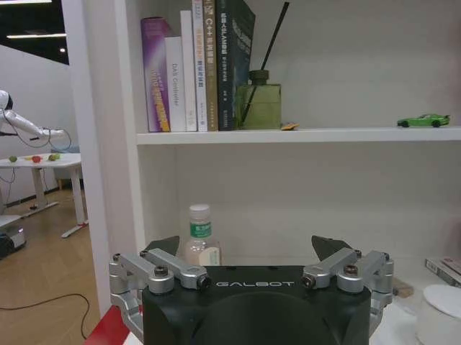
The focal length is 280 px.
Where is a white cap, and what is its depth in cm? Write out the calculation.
Position in the image: (199, 211)
Endpoints: (189, 211), (209, 211)
Size in the image = 209 - 189 = 20 px
Actual size ≈ 3.8 cm
Depth = focal length * actual size / size in the image = 280 * 3.8 / 20 = 53.2 cm
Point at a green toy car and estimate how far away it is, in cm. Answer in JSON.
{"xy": [428, 120], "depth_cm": 50.8}
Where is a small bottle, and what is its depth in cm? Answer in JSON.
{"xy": [202, 251], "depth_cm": 53.1}
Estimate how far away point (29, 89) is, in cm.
406.4
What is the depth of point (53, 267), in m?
2.248
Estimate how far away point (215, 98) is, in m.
0.511
